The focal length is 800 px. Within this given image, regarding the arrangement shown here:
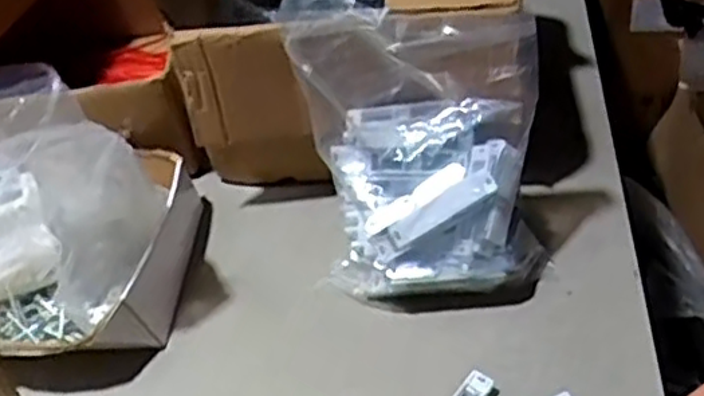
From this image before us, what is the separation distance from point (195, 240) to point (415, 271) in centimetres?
21.2

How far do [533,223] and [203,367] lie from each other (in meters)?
0.308

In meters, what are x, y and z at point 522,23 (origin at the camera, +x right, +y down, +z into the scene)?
(0.132, -0.135, 0.600)

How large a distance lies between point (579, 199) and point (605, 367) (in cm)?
16.8

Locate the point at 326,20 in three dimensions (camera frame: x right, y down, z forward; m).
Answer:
(-0.020, -0.140, 0.624)

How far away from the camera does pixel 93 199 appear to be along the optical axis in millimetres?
633

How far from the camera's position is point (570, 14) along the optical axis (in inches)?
35.37

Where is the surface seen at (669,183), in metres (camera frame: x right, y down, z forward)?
(0.483, -0.021, 1.174)

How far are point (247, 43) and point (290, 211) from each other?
0.590 feet

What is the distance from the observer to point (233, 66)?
2.181ft

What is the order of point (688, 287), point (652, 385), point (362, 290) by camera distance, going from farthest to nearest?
point (688, 287)
point (362, 290)
point (652, 385)

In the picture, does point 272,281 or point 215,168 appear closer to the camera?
point 272,281

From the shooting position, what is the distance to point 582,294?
66.6cm

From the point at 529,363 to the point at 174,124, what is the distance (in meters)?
0.378

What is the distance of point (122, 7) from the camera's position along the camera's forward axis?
92.2 centimetres

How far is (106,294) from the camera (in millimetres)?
672

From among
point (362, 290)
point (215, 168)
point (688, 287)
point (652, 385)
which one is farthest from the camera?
point (688, 287)

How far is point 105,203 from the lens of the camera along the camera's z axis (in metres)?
0.635

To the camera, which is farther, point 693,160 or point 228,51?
point 693,160

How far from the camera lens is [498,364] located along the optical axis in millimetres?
637

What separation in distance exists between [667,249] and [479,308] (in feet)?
1.481

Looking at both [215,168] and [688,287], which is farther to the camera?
[688,287]

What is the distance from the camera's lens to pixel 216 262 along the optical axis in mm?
734
